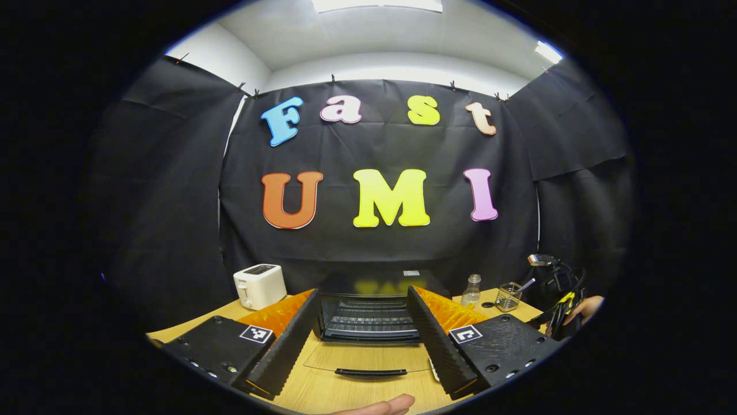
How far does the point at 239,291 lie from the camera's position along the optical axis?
47.6cm

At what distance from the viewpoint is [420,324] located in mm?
100

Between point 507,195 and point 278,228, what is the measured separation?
1.174 metres

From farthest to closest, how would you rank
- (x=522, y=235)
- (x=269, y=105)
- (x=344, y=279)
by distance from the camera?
(x=269, y=105)
(x=522, y=235)
(x=344, y=279)

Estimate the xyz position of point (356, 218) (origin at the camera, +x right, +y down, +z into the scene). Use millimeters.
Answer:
(-42, 39, 801)

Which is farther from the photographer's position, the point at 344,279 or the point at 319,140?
the point at 319,140

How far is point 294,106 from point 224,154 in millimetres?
518

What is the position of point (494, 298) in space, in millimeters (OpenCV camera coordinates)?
(517, 403, 527)

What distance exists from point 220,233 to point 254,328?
3.177 feet

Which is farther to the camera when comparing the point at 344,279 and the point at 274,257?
the point at 274,257

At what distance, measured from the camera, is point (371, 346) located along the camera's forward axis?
0.367 metres

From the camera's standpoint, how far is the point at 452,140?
0.800 meters

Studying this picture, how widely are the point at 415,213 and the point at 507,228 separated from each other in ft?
1.710

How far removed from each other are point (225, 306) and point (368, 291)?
0.599m

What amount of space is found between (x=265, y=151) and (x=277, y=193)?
294 millimetres

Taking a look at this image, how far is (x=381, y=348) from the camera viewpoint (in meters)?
0.355

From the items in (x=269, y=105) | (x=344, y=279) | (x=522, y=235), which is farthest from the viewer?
(x=269, y=105)

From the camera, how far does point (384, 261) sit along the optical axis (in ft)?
2.528

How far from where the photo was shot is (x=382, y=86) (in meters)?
0.852

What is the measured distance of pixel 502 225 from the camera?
746 mm

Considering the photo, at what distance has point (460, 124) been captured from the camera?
808 millimetres

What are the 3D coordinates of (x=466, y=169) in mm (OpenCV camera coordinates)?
(498, -234, 804)
